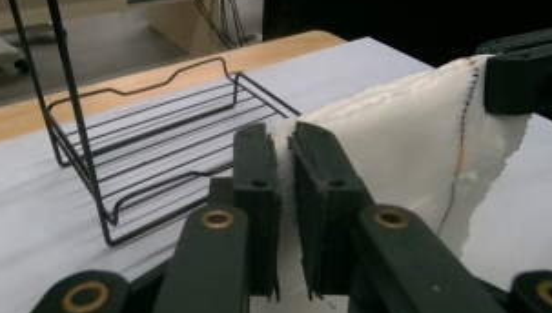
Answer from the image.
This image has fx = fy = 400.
Taking depth into account, the spot at pixel (6,6) and the spot at pixel (538,62) are 145 centimeters apart.
Seen from the camera, the spot at pixel (212,15) lies at a depth of 167 centimeters.
The vector from the spot at pixel (418,111) to the spot at pixel (327,213) has a length of 7 centimeters.
The distance between the lens and the spot at pixel (327,213) is 8 centimeters.
The scene depth at the spot at pixel (418,111) is 13 centimeters.
The range from the camera to the spot at pixel (6,6) is 115 centimeters.
